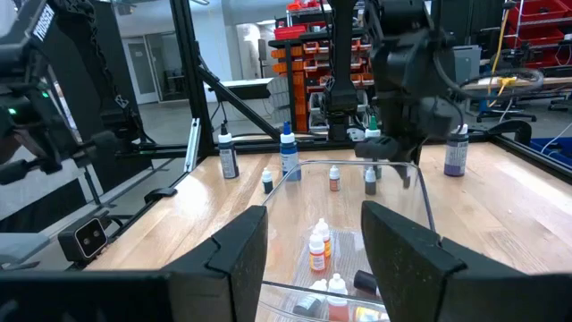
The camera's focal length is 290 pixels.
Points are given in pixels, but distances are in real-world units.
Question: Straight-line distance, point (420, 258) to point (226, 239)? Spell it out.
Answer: Five centimetres

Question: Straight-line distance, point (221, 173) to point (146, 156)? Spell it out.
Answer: Thirty-two centimetres

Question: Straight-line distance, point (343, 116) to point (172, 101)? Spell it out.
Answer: Three hundred ninety-four centimetres

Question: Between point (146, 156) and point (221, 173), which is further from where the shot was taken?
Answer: Point (146, 156)

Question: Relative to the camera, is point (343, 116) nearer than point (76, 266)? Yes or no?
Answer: No

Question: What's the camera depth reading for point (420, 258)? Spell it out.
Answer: Seven centimetres

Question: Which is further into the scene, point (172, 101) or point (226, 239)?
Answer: Point (172, 101)

